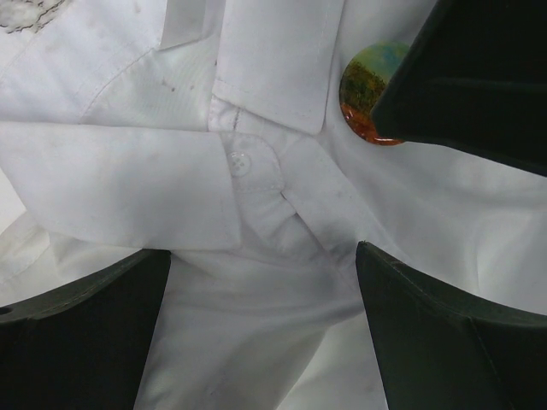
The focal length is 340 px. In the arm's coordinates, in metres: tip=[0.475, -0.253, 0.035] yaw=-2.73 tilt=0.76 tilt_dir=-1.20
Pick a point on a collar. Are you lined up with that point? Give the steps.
Collar: at (273, 60)
Where the gripper would land if lowered straight down: (261, 249)
Offset right in the picture ≈ 0.006 m
Offset up in the picture ≈ 0.085 m
Picture right, in the arm's axes = (cos(yaw), sin(yaw)) = (cos(-2.73), sin(-2.73)) = (-0.916, -0.400)
Picture up, in the arm's axes = (-sin(yaw), cos(yaw)) = (0.400, -0.916)
Move = offset right × picture right + offset up × picture up = 0.006 × (-0.916, -0.400) + 0.085 × (0.400, -0.916) = (0.029, -0.080) m
Goal = tip + move = (0.475, -0.253) + (0.029, -0.080) = (0.504, -0.333) m
Length of the move = √(0.029² + (-0.080)²) = 0.085 m
Lined up (within 0.02 m)? 0.085 ≥ 0.02, so no
